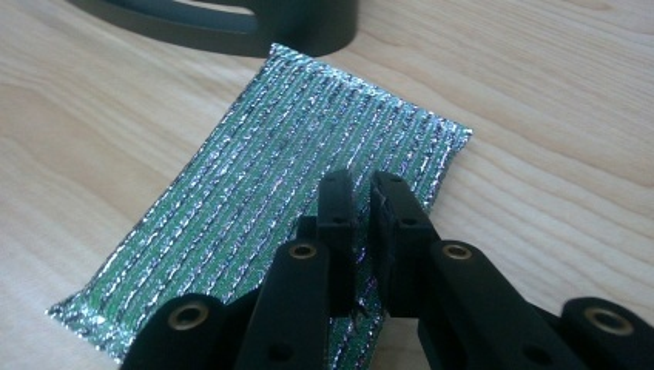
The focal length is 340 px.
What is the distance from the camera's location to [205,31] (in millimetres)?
154

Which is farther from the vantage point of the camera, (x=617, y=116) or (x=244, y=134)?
(x=617, y=116)

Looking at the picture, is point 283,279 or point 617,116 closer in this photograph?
point 283,279

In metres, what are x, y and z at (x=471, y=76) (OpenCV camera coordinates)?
(0.071, -0.053, 0.163)

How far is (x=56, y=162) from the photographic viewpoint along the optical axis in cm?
13.6

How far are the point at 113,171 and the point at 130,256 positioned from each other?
0.135 ft

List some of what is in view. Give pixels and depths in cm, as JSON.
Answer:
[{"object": "sponge", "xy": [270, 191], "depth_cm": 11.3}]

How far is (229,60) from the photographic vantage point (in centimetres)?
16.2

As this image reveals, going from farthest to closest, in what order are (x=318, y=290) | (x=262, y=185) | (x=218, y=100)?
(x=218, y=100)
(x=262, y=185)
(x=318, y=290)

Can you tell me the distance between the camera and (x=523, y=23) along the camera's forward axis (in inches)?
7.11

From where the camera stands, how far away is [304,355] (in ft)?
0.16

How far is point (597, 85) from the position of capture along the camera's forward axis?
16.4cm

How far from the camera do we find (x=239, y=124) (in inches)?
5.18

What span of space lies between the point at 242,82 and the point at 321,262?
0.12 meters

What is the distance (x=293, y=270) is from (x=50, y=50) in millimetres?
179

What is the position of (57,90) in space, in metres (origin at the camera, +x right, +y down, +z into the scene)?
(-0.123, -0.043, 0.152)

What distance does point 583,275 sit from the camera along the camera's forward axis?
0.12 meters

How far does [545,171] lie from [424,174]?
64mm
